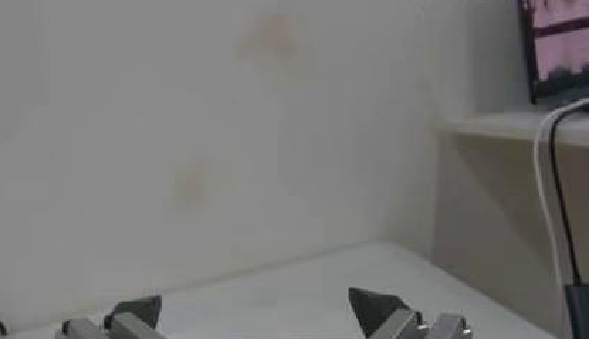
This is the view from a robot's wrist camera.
Give me the depth of pixel column 68, row 192. -> 59.6 centimetres
From this vantage point, how far off is pixel column 171, row 78? -> 61.7 centimetres
Pixel column 349, row 91 and pixel column 584, row 126: which one is nearer to the camera? -> Pixel column 584, row 126
Tell me the distance from the viewpoint to pixel column 398, row 224. -> 74.8 centimetres
Can you tell how far pixel column 23, row 336 is from the camera? -> 56.5 centimetres
What distance is pixel column 65, row 34 from the camera at? -> 57.1 centimetres
How far would I have to move to get from pixel column 65, row 34 to pixel column 171, row 78 in a straight line? -> 14.3 centimetres
